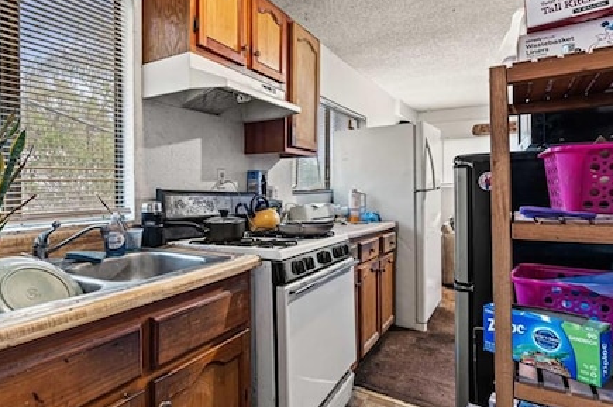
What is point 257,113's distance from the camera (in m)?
2.24

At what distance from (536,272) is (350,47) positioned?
10.3 ft

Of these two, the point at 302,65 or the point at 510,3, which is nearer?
the point at 302,65

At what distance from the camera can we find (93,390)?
2.71 ft

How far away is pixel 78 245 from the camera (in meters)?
1.40

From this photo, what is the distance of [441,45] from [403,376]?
310 cm

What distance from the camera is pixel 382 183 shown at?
331 cm

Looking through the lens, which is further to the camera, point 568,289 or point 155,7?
point 155,7

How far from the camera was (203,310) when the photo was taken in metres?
1.15

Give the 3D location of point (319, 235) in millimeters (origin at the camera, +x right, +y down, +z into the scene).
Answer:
(52, 163, 1942)

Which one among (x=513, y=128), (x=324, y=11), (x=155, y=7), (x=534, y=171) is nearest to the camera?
(x=534, y=171)

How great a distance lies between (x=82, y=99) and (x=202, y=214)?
808 mm

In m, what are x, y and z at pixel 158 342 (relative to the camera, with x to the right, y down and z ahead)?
(-0.41, 0.38, 0.99)

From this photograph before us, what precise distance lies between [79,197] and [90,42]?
695mm

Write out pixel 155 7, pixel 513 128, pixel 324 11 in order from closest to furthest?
1. pixel 155 7
2. pixel 513 128
3. pixel 324 11

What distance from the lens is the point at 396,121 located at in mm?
5919

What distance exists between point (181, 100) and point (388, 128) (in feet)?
6.31

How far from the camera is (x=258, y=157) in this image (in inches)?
102

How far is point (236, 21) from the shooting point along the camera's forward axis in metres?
1.82

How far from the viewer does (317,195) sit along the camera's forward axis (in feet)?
11.3

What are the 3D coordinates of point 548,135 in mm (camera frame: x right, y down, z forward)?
(736, -213, 1234)

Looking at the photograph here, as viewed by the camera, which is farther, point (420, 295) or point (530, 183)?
point (420, 295)

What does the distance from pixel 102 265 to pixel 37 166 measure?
1.55ft
